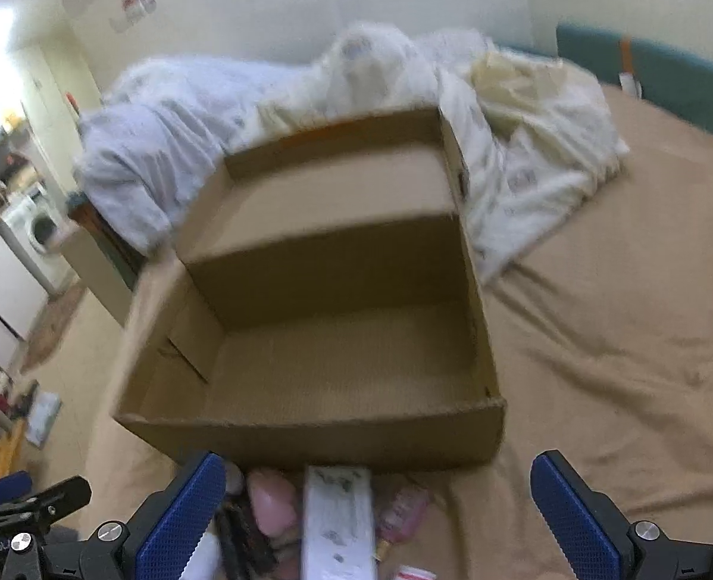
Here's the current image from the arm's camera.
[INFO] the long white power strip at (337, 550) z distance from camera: 19.6 centimetres
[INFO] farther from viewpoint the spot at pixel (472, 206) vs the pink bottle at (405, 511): the spot at pixel (472, 206)
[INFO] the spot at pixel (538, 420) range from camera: 25.4 centimetres
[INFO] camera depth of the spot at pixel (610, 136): 48.7 centimetres
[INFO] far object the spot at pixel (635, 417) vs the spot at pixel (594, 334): the spot at pixel (594, 334)
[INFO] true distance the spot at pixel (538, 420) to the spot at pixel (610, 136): 53.6 centimetres
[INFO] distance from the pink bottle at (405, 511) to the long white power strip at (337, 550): 6.2 centimetres
